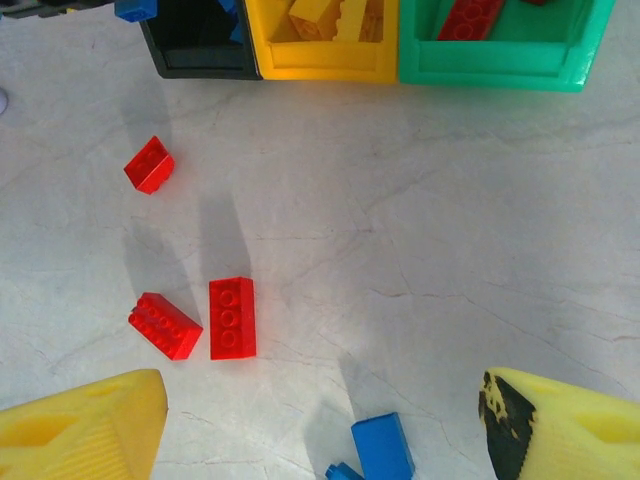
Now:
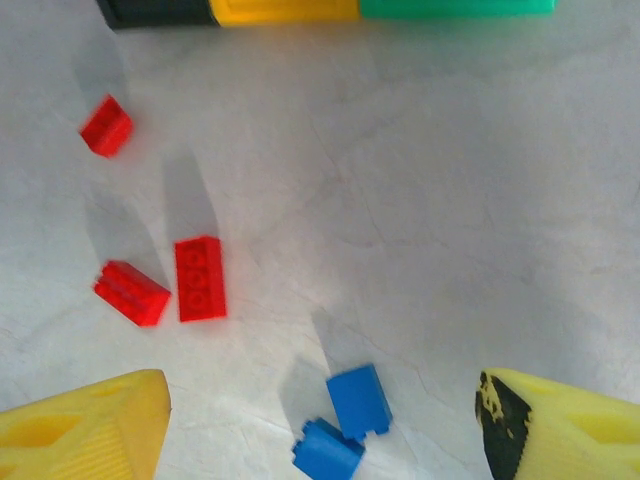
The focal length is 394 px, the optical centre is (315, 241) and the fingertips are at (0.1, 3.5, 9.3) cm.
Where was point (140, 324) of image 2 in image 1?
[171, 357]
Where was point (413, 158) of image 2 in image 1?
[443, 215]
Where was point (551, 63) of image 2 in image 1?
[578, 134]
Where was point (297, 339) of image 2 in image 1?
[323, 383]
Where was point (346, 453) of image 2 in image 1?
out of view
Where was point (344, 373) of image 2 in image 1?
[369, 419]
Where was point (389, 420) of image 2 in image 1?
[411, 471]
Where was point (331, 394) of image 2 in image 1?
[355, 440]
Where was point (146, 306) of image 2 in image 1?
[178, 339]
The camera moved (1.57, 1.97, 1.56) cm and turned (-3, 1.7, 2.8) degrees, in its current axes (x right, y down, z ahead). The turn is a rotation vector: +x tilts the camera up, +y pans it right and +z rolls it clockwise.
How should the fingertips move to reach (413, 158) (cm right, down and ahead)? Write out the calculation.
Same point in image 1: (443, 215)
Lens distortion: small
With the camera's turn undone = (443, 215) rotated by (3, -1.7, -2.8) degrees = (429, 189)
Shift in y = 189 - 158 = 31 px
Pixels from centre = 189 - 241 = -52 px
Depth = (focal length · move down - pixels from centre · move ahead) / shift = (394 · 1.97 - (-52) · 1.56) / 31 = (776.18 - (-81.12)) / 31 = 857.3 / 31 = 27.7 cm
Right of the camera = (x - centre x) · depth / focal length = (413 - 315) · 27.7 / 394 = 6.9 cm
Down from the camera = (y - centre y) · depth / focal length = (158 - 241) · 27.7 / 394 = -5.8 cm
Offset = (right, down, depth) - fingertips = (6.9, -5.8, 27.7) - (0.1, 3.5, 9.3) = (6.8, -9.3, 18.4) cm
If I closed now, would that point be between the fingertips? no
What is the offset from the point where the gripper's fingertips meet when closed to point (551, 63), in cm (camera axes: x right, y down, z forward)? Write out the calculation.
Same point in image 1: (578, 134)
Lens distortion: small
With the camera's turn undone = (578, 134) rotated by (3, -1.7, -2.8) degrees = (560, 101)
Shift in y = 101 - 63 = 38 px
Pixels from centre = 101 - 241 = -140 px
Depth = (focal length · move down - pixels from centre · move ahead) / shift = (394 · 1.97 - (-140) · 1.56) / 38 = (776.18 - (-218.4)) / 38 = 994.58 / 38 = 26.2 cm
Right of the camera ≈ 15.9 cm
Down from the camera ≈ -12.0 cm
Offset = (right, down, depth) - fingertips = (15.9, -12.0, 26.2) - (0.1, 3.5, 9.3) = (15.8, -15.5, 16.9) cm
If I closed now, would that point be between the fingertips? no
